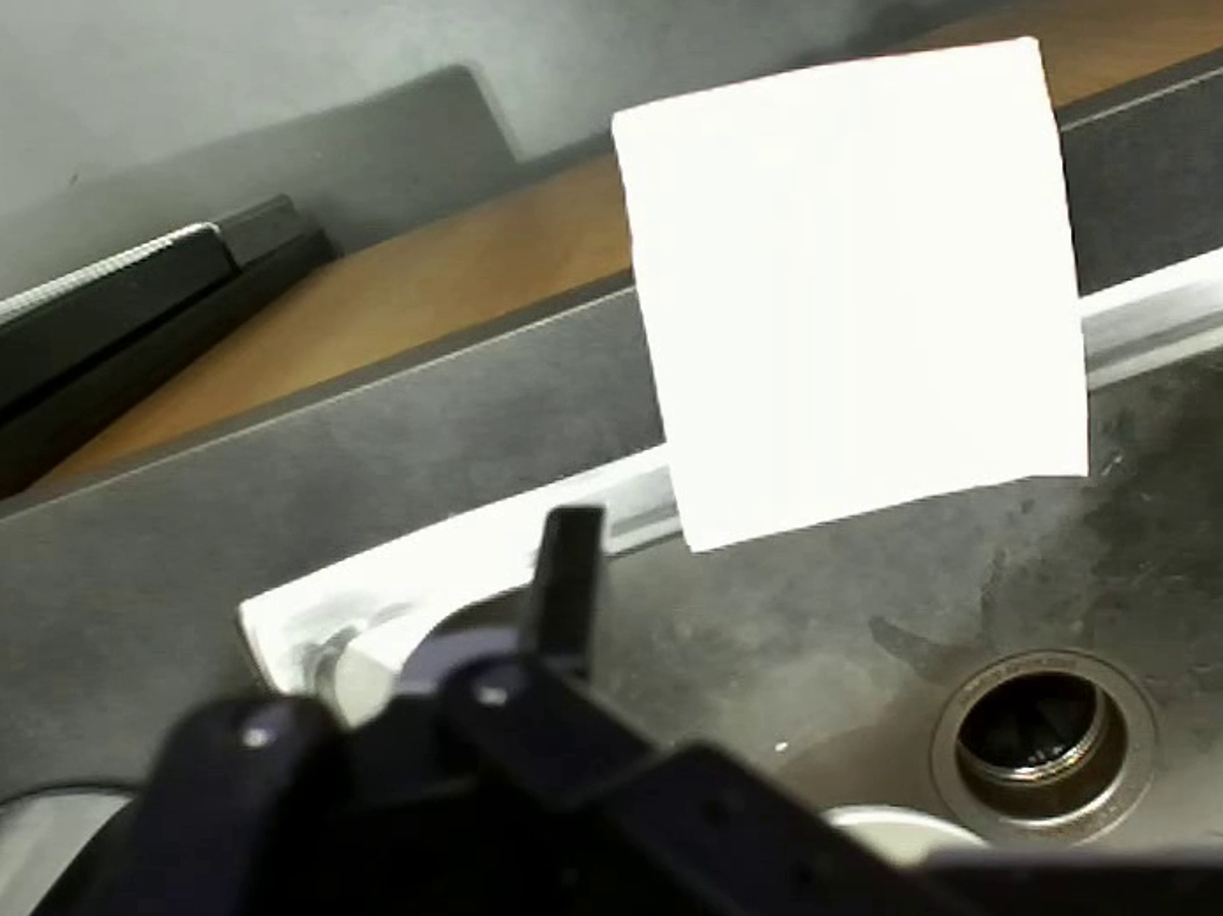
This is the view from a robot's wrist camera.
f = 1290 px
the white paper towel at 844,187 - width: 0.14 m
